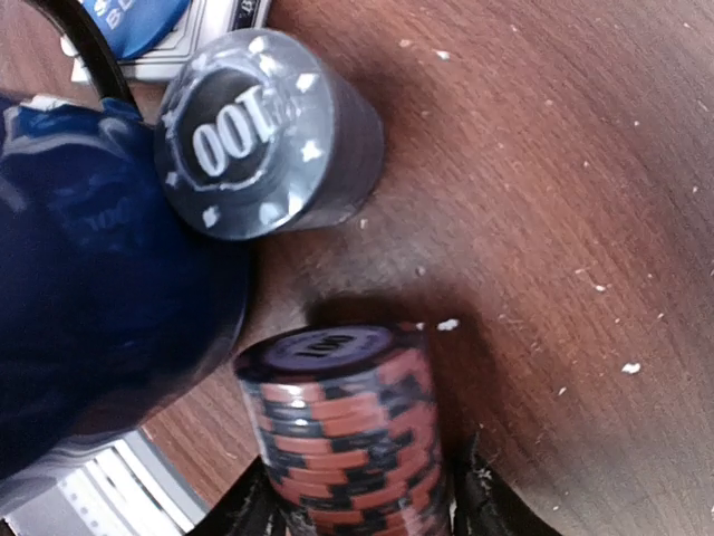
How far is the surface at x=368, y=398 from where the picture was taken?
approximately 6.4 centimeters

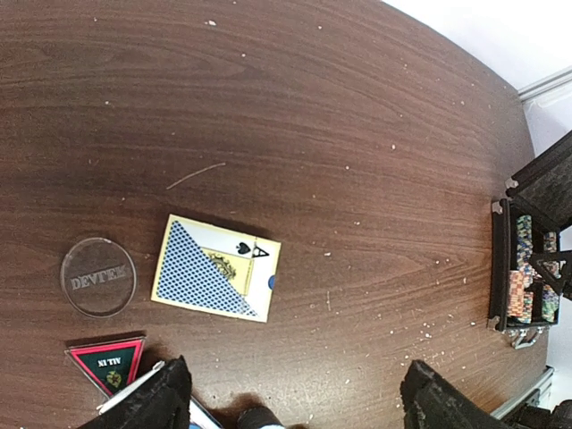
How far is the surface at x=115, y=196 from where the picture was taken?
approximately 21.1 centimeters

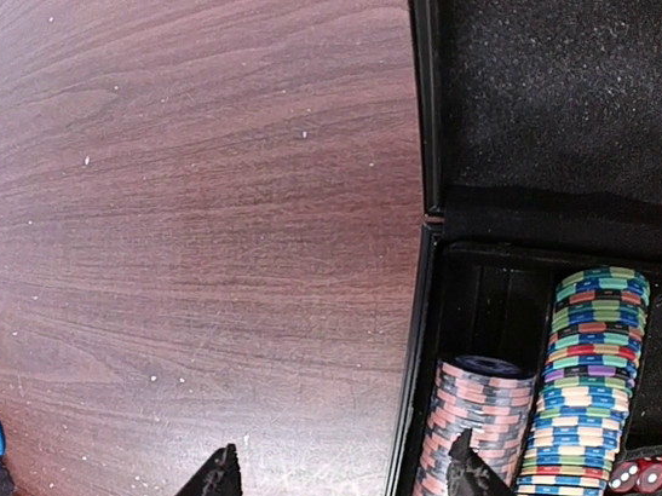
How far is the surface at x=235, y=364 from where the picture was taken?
approximately 20.3 centimeters

